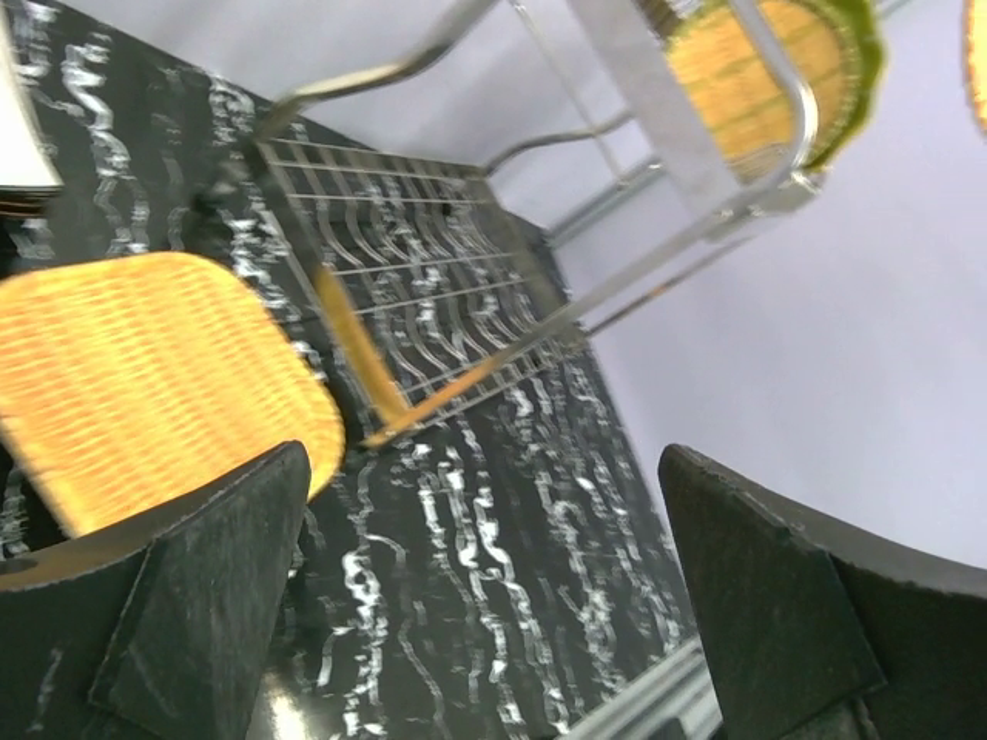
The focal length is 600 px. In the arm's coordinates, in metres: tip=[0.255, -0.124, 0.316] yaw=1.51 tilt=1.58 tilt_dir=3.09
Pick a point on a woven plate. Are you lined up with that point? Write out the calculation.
Woven plate: pixel (151, 376)
Spot straight below the gripper: (64, 677)
Offset right in the picture: about -0.032 m, after correcting for the viewing angle (in raw pixels, the point is right of the landing spot)
Offset up in the picture: about 0.173 m
Picture right, in the arm's axes = (cos(yaw), sin(yaw)) = (cos(1.51), sin(1.51)) = (0.061, 0.998)
Picture up, in the arm's axes = (-sin(yaw), cos(yaw)) = (-0.998, 0.061)
Move = offset right * picture right + offset up * picture up = -0.032 * (0.061, 0.998) + 0.173 * (-0.998, 0.061) = (-0.175, -0.021) m
Goal = tip + move = (0.255, -0.124) + (-0.175, -0.021) = (0.080, -0.145) m
Length of the move = sqrt((-0.175)^2 + (-0.021)^2) = 0.176 m
Lined up (within 0.02 m)? 0.176 >= 0.02, so no
